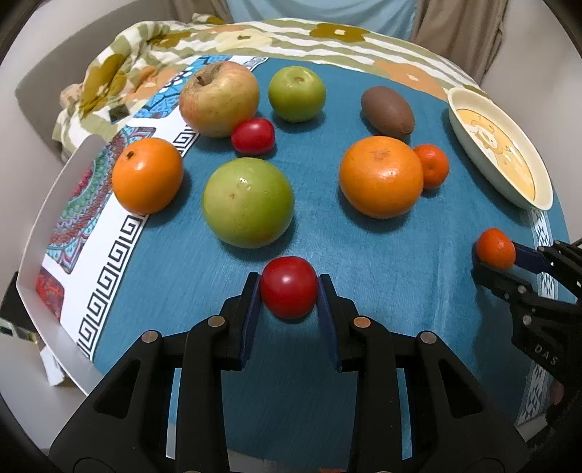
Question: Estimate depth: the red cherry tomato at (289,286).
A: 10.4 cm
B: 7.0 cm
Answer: A: 10.4 cm

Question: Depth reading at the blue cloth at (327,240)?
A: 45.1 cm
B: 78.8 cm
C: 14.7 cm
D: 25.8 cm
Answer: C: 14.7 cm

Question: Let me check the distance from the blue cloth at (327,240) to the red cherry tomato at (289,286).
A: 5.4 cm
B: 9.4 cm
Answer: A: 5.4 cm

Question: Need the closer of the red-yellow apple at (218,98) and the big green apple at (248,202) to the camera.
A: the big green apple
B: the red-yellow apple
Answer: A: the big green apple

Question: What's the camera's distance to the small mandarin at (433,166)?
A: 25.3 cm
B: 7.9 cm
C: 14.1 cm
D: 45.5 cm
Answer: C: 14.1 cm

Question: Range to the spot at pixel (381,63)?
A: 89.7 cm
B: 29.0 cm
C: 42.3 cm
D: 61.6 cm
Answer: D: 61.6 cm

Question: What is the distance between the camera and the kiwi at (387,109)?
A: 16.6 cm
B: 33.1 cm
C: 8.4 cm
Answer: A: 16.6 cm

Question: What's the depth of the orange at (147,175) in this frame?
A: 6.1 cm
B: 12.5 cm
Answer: B: 12.5 cm

